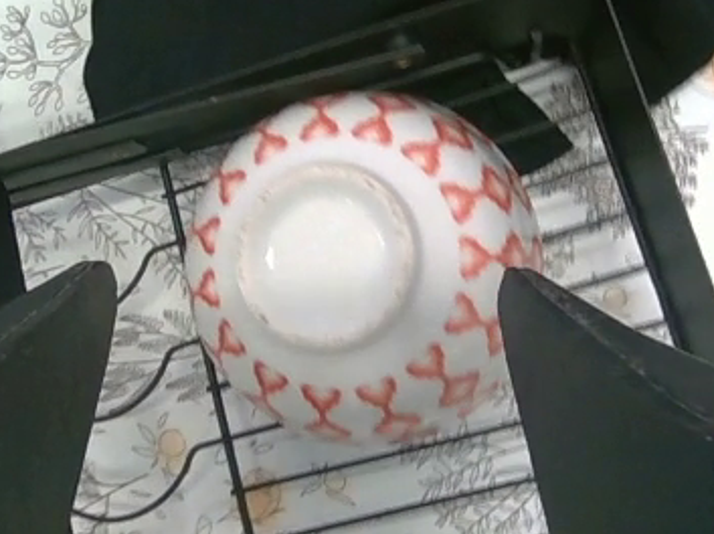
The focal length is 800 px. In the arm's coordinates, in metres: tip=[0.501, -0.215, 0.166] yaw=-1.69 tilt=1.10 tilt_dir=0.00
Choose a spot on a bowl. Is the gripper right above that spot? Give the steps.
Bowl: at (361, 223)
Spot straight below the gripper: (356, 304)
Gap right in the picture ~ 0.001 m
Gap up in the picture ~ 0.021 m
Picture right, in the arm's axes = (cos(yaw), sin(yaw)) = (cos(-1.69), sin(-1.69)) = (-0.119, -0.993)
Picture up, in the arm's axes = (-sin(yaw), cos(yaw)) = (0.993, -0.119)
Move = gap right * picture right + gap up * picture up = 0.001 * (-0.119, -0.993) + 0.021 * (0.993, -0.119) = (0.021, -0.003) m
Goal = tip + move = (0.501, -0.215) + (0.021, -0.003) = (0.522, -0.218) m
Distance to move = sqrt(0.021**2 + (-0.003)**2) = 0.021 m
Lined up (within 0.02 m)? 0.021 >= 0.02, so no
